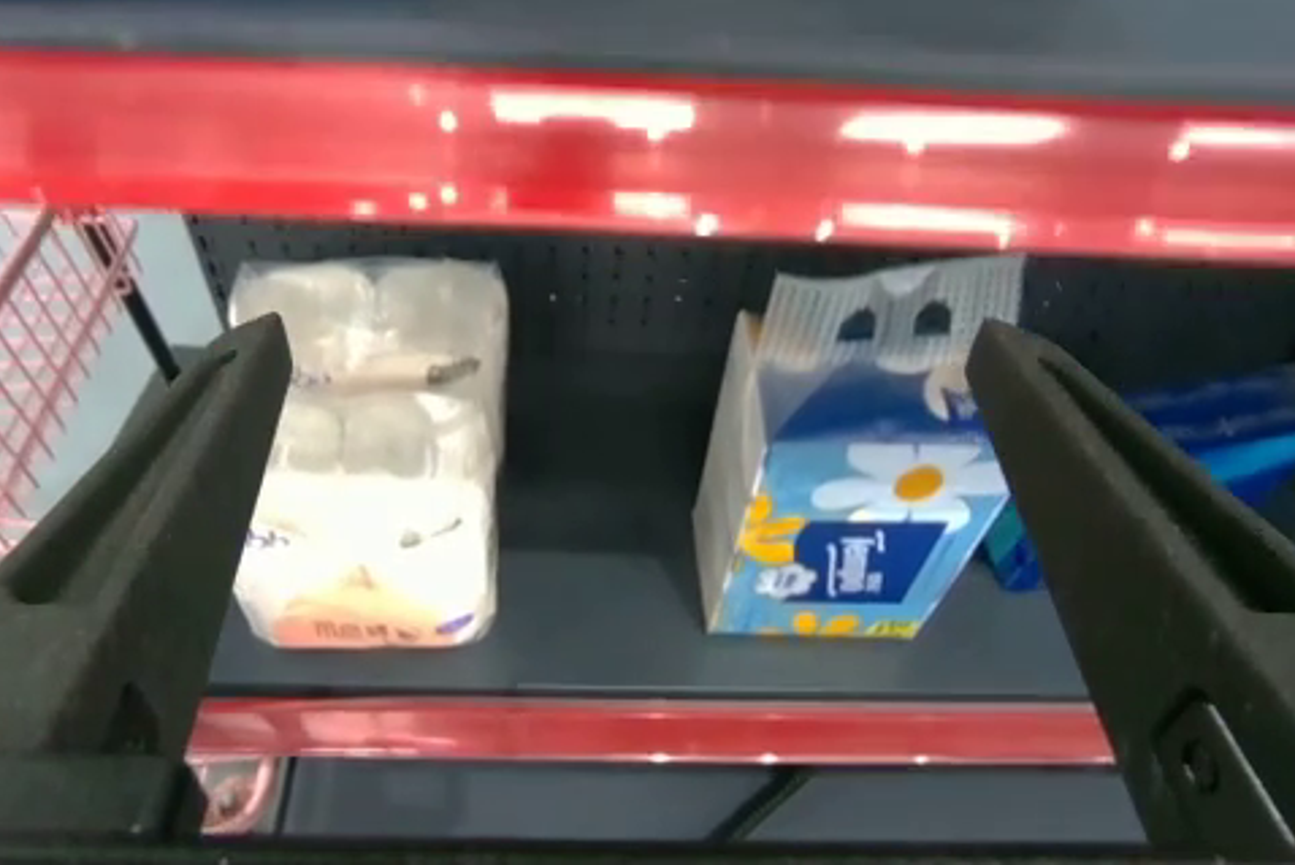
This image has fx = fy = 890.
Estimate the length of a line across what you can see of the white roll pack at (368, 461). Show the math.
Real size ≈ 23.3 cm
Opposite edges: (368, 258), (368, 646)
Size in the image = 646 - 258 = 388 px
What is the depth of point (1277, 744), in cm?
7.0
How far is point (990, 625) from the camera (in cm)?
57.4
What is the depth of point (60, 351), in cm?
52.9
